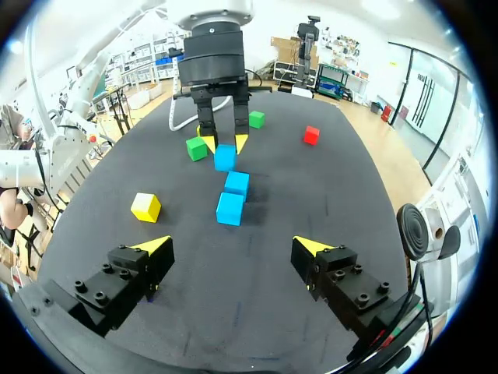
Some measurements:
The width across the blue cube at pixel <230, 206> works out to 1.2 in.
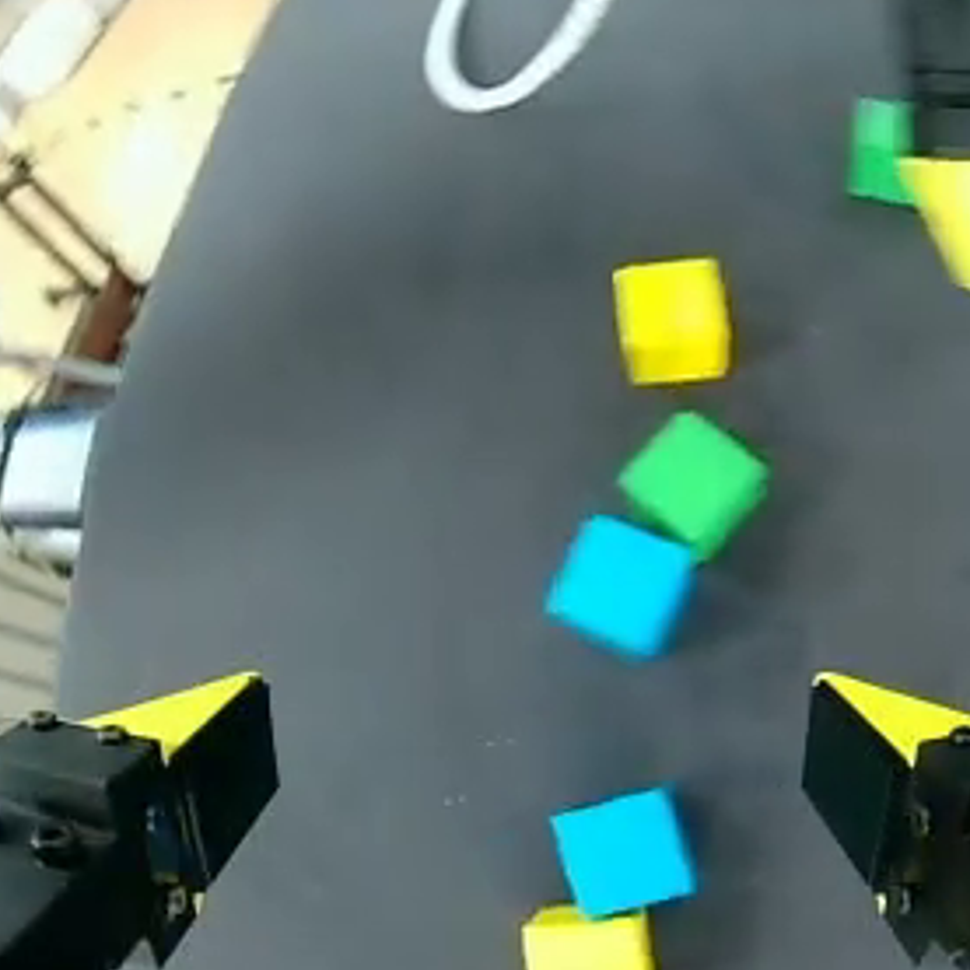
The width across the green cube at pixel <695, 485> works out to 1.4 in.
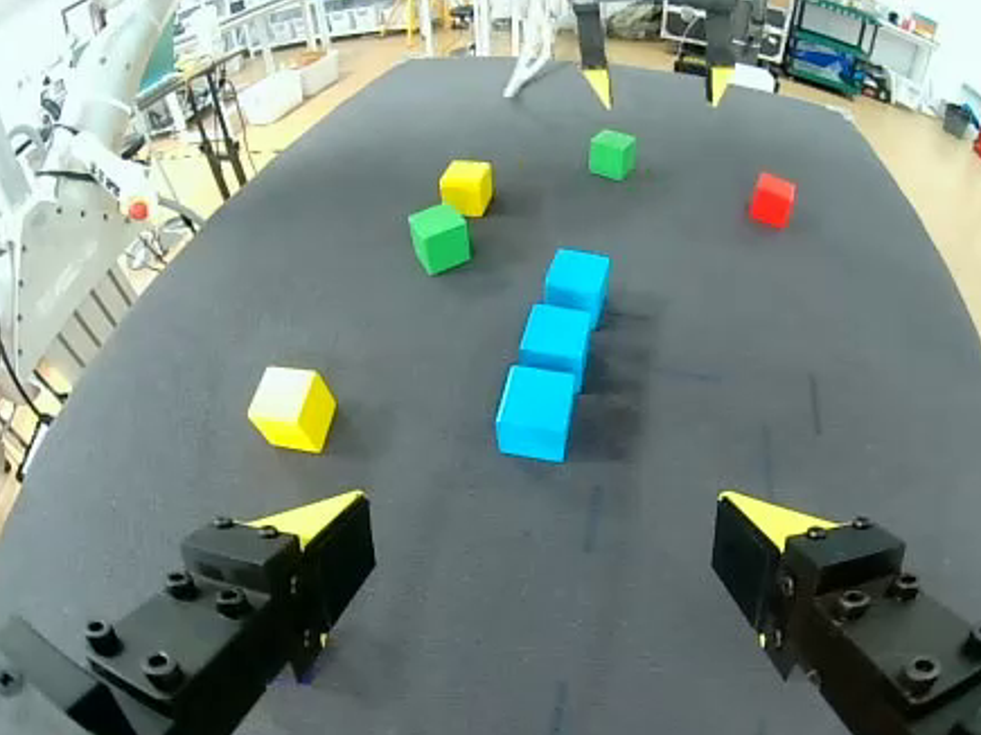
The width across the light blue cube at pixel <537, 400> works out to 1.2 in.
